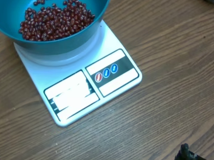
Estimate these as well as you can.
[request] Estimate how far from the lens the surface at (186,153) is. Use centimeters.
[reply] The surface at (186,153) sits about 8.9 cm away.
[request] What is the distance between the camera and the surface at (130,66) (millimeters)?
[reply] Roughly 308 mm.
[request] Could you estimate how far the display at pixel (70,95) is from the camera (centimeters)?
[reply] Close to 28.1 cm.
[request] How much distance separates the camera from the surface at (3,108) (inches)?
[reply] Estimated at 11.1 in.
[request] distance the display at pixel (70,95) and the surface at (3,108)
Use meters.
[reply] The distance is about 0.111 m.
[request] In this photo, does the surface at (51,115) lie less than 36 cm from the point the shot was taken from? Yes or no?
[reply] Yes
